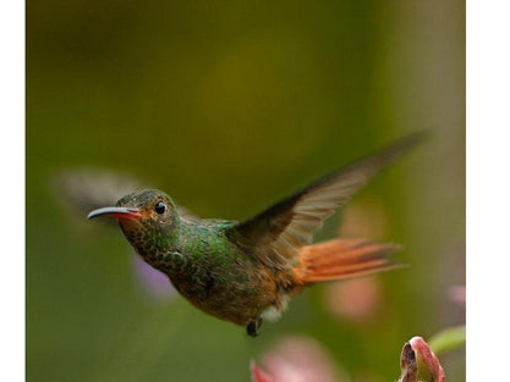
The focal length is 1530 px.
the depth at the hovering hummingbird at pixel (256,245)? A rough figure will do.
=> Approx. 0.38 m.
